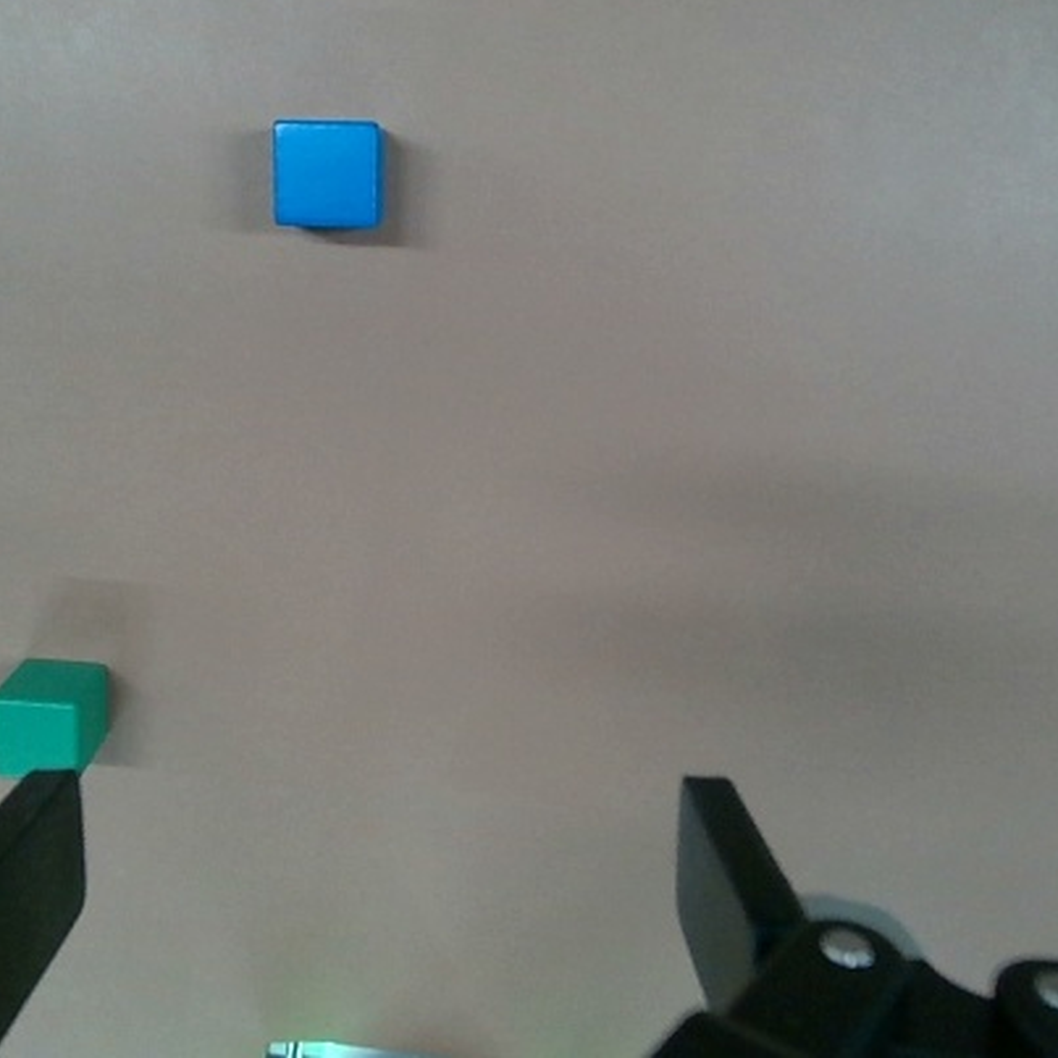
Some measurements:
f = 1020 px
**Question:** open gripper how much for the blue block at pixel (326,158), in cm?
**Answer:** 5.4

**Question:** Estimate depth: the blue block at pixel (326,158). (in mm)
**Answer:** 504

